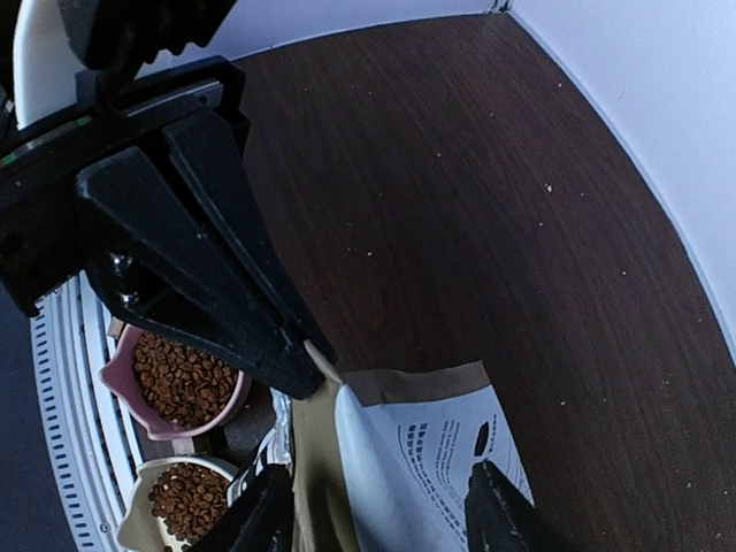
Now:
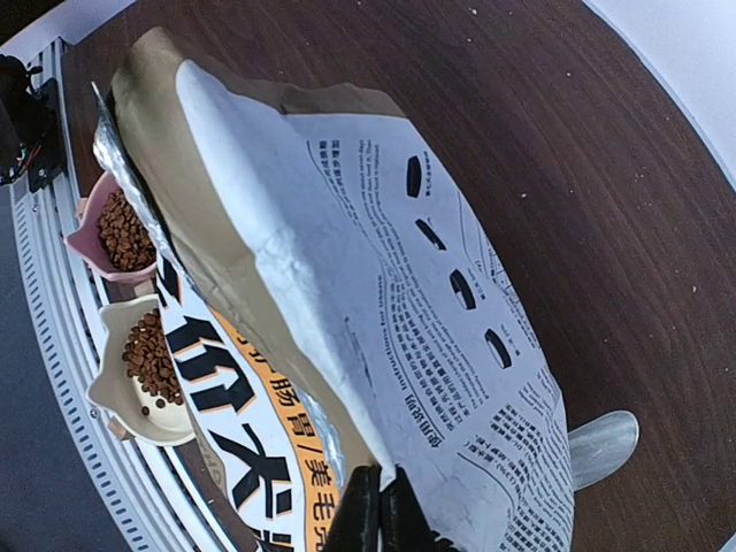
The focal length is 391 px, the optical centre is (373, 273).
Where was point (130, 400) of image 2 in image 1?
[152, 538]
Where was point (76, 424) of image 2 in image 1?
[80, 529]
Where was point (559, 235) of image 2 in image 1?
[585, 442]
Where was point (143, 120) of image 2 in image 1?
moved
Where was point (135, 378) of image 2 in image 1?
[160, 519]
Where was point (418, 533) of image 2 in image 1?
on the gripper
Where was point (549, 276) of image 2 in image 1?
[568, 479]
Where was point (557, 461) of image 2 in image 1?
out of view
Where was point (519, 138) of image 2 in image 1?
[569, 344]
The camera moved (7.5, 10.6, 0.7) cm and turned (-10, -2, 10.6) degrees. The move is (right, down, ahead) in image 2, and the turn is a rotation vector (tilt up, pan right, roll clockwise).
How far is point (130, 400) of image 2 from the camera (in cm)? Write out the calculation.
In image 1: (152, 538)
Lens distortion: too large to triangulate
Depth ~ 29.2 cm
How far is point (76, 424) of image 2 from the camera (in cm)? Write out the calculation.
In image 1: (80, 529)
Lens distortion: too large to triangulate
Depth ~ 31.7 cm
